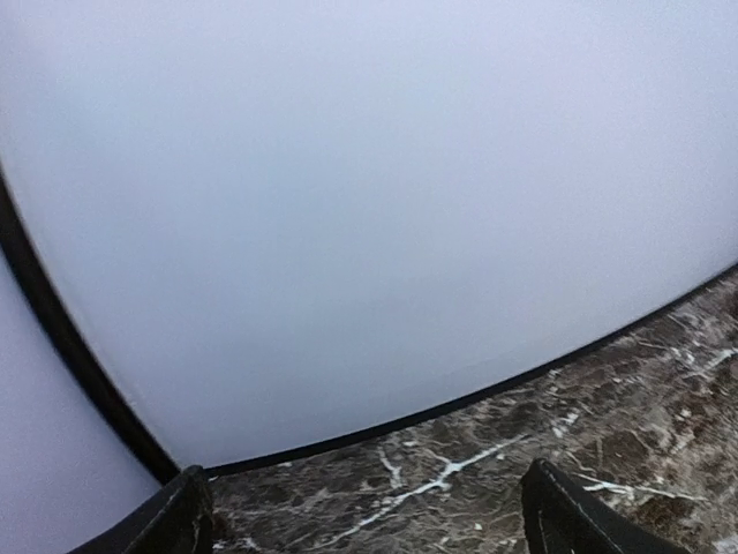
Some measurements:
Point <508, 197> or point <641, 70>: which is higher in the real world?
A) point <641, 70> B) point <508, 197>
A)
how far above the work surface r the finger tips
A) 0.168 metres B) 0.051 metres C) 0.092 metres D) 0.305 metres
D)
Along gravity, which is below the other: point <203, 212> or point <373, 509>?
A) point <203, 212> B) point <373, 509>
B)
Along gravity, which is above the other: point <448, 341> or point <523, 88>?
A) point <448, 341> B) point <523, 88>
B)
